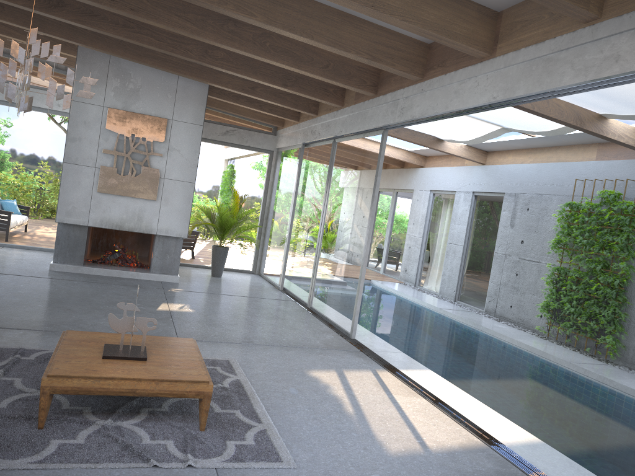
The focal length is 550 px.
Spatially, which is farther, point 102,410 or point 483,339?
point 483,339

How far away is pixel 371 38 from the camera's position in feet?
18.4

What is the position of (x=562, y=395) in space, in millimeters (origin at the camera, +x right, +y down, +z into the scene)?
(2786, 1786, 6248)

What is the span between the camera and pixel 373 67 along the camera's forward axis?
6911 millimetres

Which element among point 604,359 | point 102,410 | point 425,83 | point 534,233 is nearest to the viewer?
point 102,410

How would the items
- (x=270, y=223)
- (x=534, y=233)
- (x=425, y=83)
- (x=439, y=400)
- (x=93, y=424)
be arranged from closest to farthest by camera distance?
(x=93, y=424) → (x=439, y=400) → (x=425, y=83) → (x=534, y=233) → (x=270, y=223)

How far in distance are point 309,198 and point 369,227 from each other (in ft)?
8.77

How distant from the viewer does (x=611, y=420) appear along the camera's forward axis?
18.3ft

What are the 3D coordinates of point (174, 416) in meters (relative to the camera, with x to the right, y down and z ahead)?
(-1.00, 1.26, 3.86)

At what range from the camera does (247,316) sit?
7540 mm

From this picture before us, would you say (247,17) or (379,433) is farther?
(247,17)

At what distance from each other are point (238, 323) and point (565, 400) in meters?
3.94

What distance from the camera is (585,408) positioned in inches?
230

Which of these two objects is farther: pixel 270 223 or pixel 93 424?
pixel 270 223

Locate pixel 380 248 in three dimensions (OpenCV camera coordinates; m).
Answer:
(1.86, 0.30, 16.25)

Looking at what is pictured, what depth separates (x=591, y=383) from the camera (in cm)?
698

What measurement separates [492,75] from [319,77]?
101 inches

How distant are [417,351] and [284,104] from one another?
4.47 m

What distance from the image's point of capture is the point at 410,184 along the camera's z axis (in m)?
14.9

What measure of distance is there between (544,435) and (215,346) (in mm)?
3276

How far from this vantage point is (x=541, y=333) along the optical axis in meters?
9.63

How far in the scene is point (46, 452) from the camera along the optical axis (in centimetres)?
312

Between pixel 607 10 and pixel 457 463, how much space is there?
126 inches
